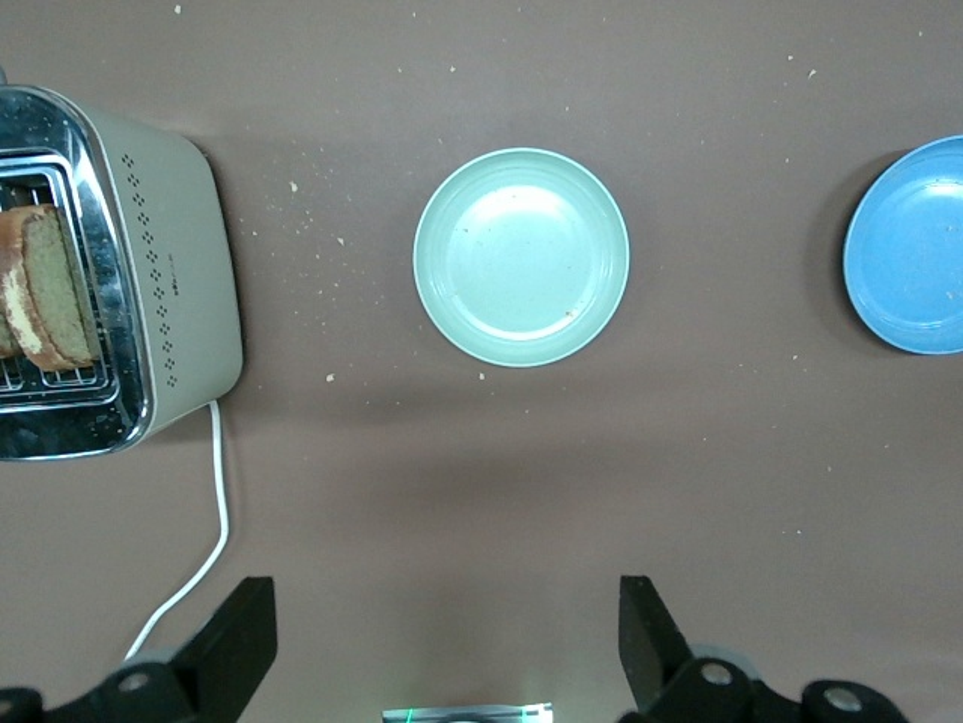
[request] To line up the gripper with the bread slice at (38, 294), which way, right or left, should the gripper be moved in the camera's view?
Options: right | left
[reply] left
[request] To fix the centring error on the bread slice at (38, 294), should the camera be rotated left or right?
Options: left | right
[reply] left
[request] Which way should the toaster at (131, 189) be pushed to move it toward the middle of the photo, right or left?
Options: left | right
[reply] right
